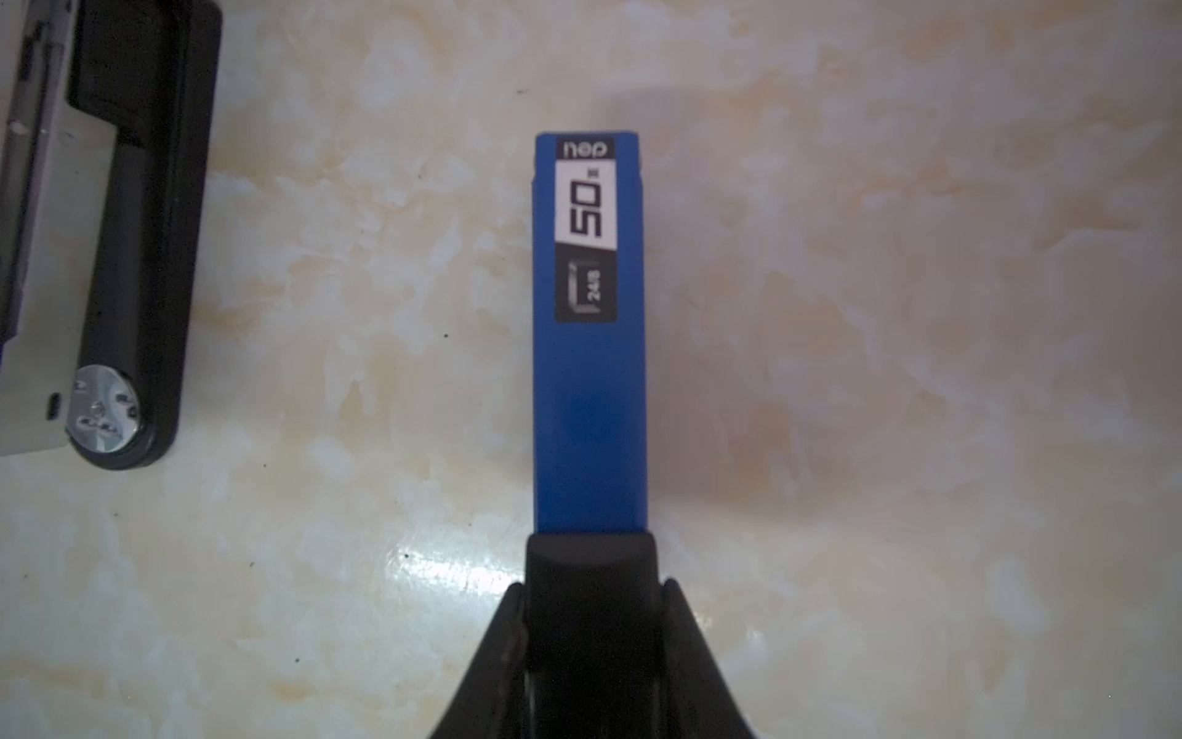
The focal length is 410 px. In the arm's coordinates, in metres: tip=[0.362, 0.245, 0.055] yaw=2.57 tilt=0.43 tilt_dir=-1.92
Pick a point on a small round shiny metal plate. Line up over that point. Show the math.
Small round shiny metal plate: pixel (104, 404)
Where the gripper would land: (583, 606)
Error right in the image ≈ -0.167 m
Error up in the image ≈ 0.039 m
Image right, in the arm's axes = (cos(yaw), sin(yaw)) = (cos(2.57), sin(2.57)) = (-0.841, 0.541)
Image up, in the arm's axes = (-sin(yaw), cos(yaw)) = (-0.541, -0.841)
Move = error right × image right + error up × image up = -0.167 × (-0.841, 0.541) + 0.039 × (-0.541, -0.841) = (0.119, -0.123) m
Target = tip + move = (0.362, 0.245) + (0.119, -0.123) = (0.481, 0.122) m
Distance to move = √(0.119² + (-0.123)²) = 0.171 m
Already lined up (within 0.02 m)? 0.171 ≥ 0.02, so no
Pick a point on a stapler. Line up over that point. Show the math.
Stapler: pixel (112, 72)
Where the gripper would land: (583, 606)
Error right in the image ≈ -0.137 m
Error up in the image ≈ 0.130 m
Image right, in the arm's axes = (cos(yaw), sin(yaw)) = (cos(2.57), sin(2.57)) = (-0.841, 0.541)
Image up, in the arm's axes = (-sin(yaw), cos(yaw)) = (-0.541, -0.841)
Move = error right × image right + error up × image up = -0.137 × (-0.841, 0.541) + 0.130 × (-0.541, -0.841) = (0.045, -0.183) m
Target = tip + move = (0.362, 0.245) + (0.045, -0.183) = (0.407, 0.062) m
Distance to move = √(0.045² + (-0.183)²) = 0.188 m
Already lined up (within 0.02 m)? 0.188 ≥ 0.02, so no
